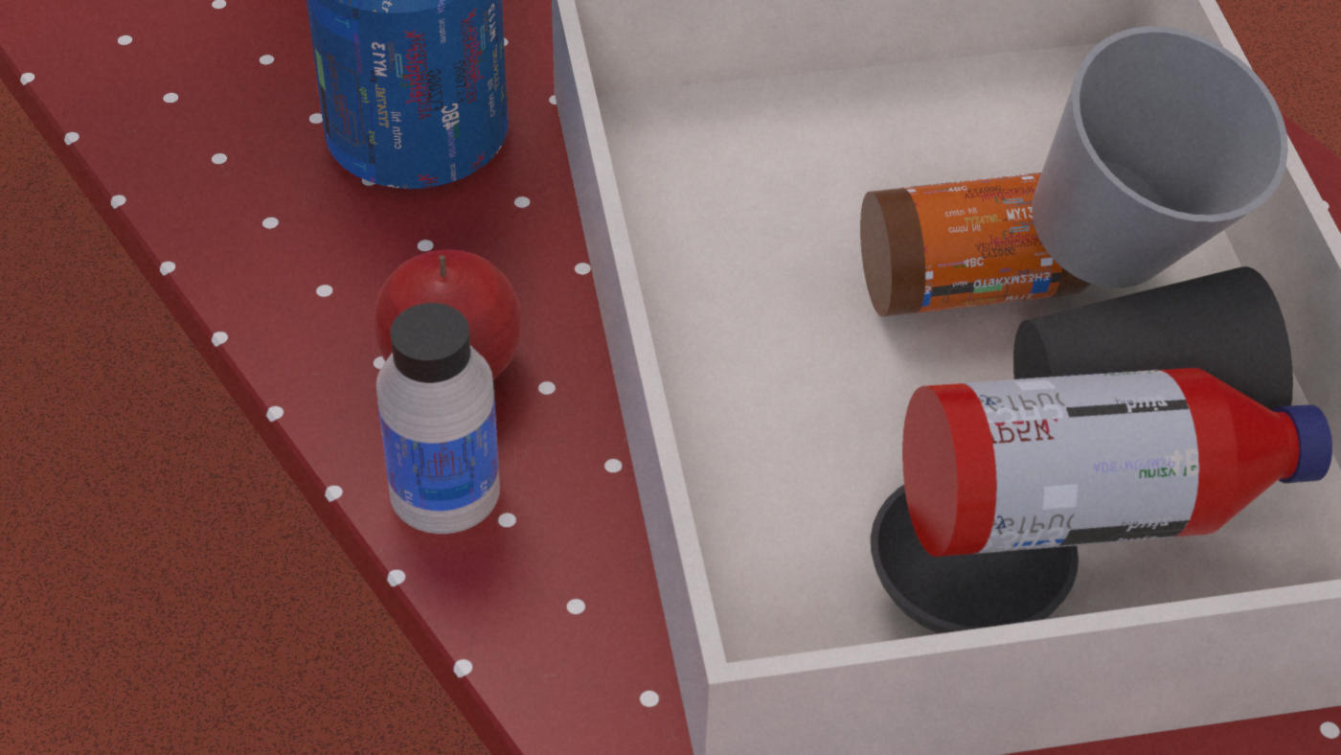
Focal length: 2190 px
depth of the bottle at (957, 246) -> About 934mm
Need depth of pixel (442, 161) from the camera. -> About 1007mm
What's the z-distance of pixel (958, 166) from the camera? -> About 1037mm
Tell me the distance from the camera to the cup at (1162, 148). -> About 936mm
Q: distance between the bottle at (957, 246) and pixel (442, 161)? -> About 243mm
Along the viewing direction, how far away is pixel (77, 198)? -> About 1976mm
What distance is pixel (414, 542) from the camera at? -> About 887mm
